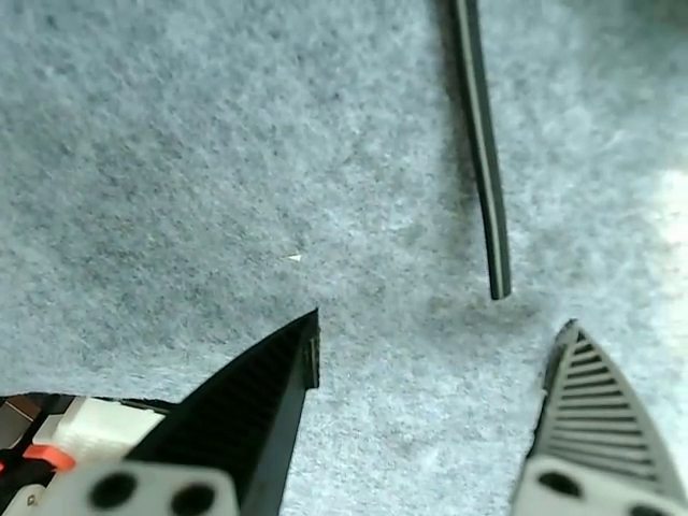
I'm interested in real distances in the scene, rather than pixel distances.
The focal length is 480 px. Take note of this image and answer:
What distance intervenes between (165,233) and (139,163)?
2.2 cm

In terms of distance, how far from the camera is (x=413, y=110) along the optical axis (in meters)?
0.098

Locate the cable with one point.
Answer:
(481, 140)

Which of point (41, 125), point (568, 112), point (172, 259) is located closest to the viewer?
point (568, 112)

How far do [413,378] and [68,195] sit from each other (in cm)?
11.6

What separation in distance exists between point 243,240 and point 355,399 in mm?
78

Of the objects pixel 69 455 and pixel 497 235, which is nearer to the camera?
pixel 497 235

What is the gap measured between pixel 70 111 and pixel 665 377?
167mm

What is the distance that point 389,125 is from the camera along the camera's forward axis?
101 mm

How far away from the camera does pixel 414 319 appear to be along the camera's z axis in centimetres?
13.9

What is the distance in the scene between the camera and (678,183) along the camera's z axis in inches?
3.81

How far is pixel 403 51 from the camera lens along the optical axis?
9.1cm

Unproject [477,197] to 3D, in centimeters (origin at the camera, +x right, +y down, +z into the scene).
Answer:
(3.0, -1.4, 10.8)

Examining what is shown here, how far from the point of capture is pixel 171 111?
0.108 metres

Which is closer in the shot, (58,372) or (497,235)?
(497,235)

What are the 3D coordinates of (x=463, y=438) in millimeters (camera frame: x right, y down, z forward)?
(44, 66, 178)

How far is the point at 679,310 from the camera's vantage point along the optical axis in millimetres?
117

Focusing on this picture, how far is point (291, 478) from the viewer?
23.5 cm
